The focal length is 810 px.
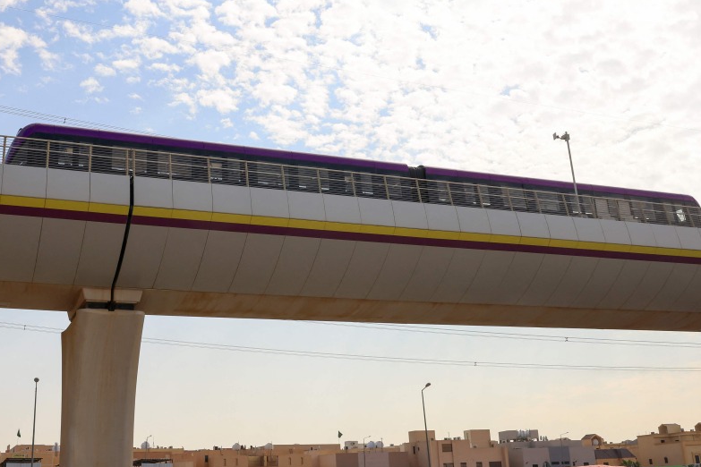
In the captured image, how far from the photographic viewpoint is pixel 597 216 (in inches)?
1293

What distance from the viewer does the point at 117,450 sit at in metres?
23.1

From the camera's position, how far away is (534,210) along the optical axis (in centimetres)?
3469

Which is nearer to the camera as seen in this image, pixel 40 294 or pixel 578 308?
pixel 40 294

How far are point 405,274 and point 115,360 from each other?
9.48m

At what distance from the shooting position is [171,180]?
23.4m

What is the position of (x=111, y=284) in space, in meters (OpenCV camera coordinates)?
(-7.05, 1.51, 24.04)

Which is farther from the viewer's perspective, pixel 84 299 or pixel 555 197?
pixel 555 197

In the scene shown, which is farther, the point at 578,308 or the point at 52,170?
the point at 578,308

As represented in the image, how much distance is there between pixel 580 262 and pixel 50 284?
1765 cm

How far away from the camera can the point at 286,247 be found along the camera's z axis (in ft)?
81.0

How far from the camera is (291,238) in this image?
24.5 metres

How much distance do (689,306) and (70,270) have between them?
2367cm

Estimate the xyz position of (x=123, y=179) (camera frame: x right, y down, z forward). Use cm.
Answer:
(-639, -153, 2282)

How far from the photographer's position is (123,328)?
2407 cm

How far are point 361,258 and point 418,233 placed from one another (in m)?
2.02

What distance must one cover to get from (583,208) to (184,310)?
17067 mm

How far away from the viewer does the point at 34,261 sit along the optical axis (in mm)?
22824

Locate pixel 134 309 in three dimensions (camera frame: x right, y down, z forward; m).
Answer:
(-6.54, 2.29, 24.72)

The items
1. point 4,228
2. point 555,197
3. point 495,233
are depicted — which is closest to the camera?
point 4,228

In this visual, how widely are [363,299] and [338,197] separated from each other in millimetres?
4160

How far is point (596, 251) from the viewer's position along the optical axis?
28.6 m

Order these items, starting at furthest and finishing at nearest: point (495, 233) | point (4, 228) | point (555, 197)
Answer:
point (555, 197)
point (495, 233)
point (4, 228)
